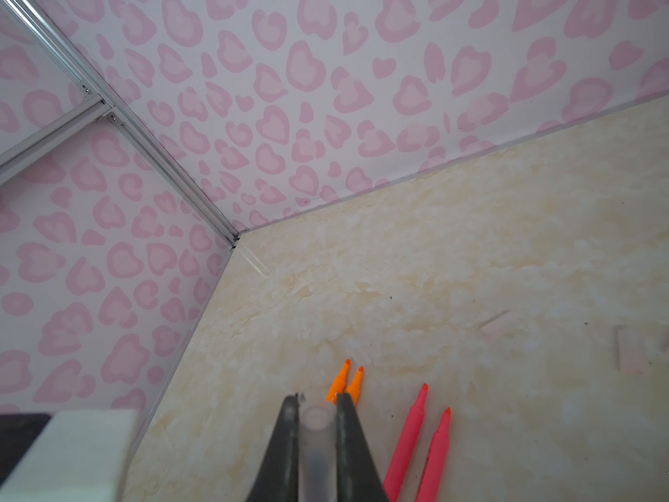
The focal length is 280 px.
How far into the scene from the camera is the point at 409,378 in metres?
0.328

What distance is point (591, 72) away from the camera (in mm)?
440

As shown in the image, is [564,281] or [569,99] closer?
[564,281]

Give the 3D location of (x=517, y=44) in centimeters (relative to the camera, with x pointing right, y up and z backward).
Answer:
(26.4, 28.0, -43.0)

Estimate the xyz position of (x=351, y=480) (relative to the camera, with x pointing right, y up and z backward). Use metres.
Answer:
(0.004, -0.047, -0.061)

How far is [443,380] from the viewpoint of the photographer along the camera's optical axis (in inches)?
12.25

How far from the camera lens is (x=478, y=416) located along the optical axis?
10.98 inches

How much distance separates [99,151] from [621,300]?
0.837 m

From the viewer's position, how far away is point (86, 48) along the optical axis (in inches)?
20.15

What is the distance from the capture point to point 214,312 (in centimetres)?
58.3

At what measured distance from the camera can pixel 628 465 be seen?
0.223 meters

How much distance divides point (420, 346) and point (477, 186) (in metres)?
0.267

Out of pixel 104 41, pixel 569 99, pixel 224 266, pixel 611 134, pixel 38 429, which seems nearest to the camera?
pixel 38 429

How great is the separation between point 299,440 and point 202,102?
0.638m

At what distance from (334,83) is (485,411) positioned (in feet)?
1.624

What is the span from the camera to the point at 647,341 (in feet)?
0.861

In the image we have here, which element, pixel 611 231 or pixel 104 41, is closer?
pixel 611 231
